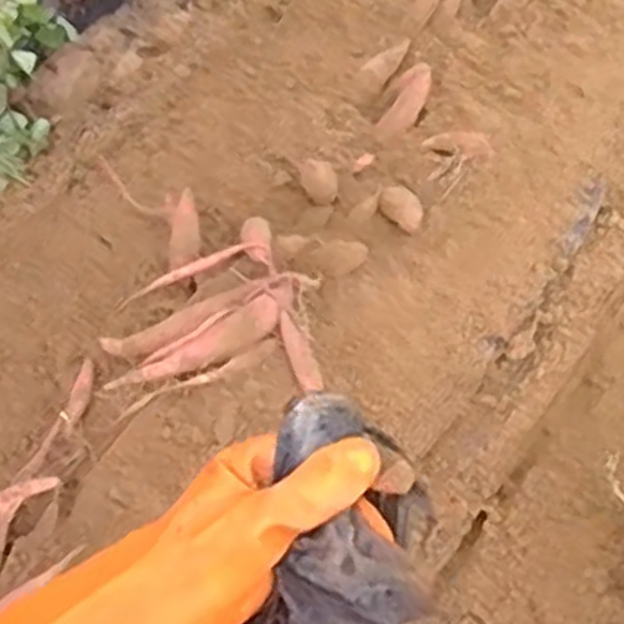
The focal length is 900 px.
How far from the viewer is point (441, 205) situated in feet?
5.21

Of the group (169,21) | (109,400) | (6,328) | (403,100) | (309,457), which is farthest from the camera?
(169,21)

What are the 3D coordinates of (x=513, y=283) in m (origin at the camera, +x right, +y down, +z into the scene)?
(0.352, -0.051, 1.611)

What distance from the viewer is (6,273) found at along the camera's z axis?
5.010 ft

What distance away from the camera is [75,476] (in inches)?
52.52

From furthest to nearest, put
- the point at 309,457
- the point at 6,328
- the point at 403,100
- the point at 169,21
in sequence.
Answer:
1. the point at 169,21
2. the point at 403,100
3. the point at 6,328
4. the point at 309,457

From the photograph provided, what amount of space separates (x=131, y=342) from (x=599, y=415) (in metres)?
0.81

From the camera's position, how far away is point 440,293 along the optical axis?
1.57m

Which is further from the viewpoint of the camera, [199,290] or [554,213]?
[554,213]

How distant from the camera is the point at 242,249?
1.42 m

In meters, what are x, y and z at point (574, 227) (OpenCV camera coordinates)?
(0.478, -0.154, 1.678)

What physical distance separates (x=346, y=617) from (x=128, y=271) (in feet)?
3.69

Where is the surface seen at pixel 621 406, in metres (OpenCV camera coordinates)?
(0.531, 0.162, 1.591)

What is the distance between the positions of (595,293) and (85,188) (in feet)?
3.07

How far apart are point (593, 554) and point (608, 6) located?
1.05 metres

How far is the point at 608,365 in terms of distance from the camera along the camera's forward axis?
5.361 feet

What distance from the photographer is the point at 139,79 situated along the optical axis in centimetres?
174.0

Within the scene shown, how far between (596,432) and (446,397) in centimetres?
27.9

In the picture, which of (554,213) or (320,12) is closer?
(554,213)

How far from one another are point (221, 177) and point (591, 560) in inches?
33.95

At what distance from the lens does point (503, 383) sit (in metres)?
1.55

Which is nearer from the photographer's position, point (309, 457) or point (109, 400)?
point (309, 457)

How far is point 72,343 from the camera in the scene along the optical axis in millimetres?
1398
